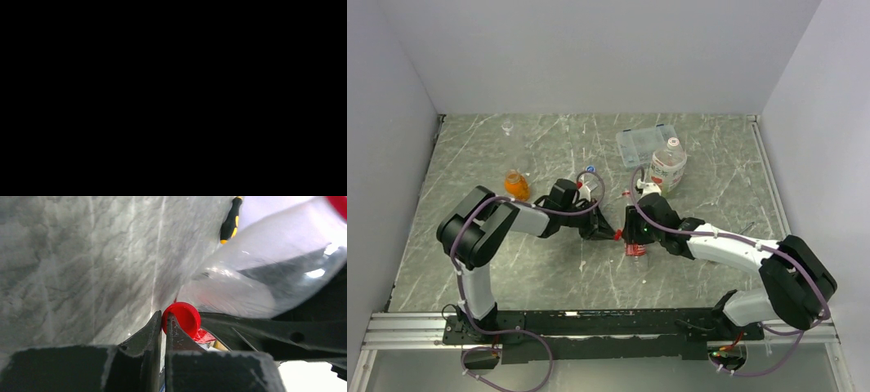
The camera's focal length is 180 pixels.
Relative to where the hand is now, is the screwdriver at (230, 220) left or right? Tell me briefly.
Right, that's it.

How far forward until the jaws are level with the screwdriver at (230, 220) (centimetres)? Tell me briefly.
Approximately 25.9 cm.

